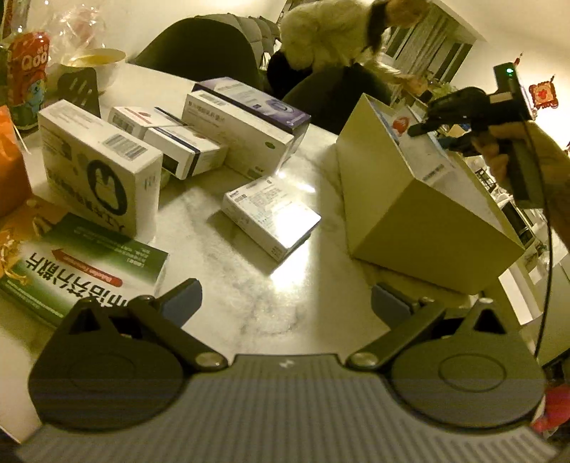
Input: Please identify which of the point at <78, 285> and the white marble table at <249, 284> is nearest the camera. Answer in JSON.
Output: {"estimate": "point at <78, 285>"}
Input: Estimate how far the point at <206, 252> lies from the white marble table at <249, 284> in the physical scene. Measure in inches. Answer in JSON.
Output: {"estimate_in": 1.8}
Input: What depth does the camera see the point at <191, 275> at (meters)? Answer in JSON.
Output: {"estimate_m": 0.196}
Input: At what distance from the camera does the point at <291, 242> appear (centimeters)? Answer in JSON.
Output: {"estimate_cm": 23.4}
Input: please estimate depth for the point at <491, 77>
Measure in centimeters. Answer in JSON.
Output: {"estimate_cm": 239.0}
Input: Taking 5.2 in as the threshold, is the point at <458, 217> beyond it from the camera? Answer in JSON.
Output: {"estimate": true}
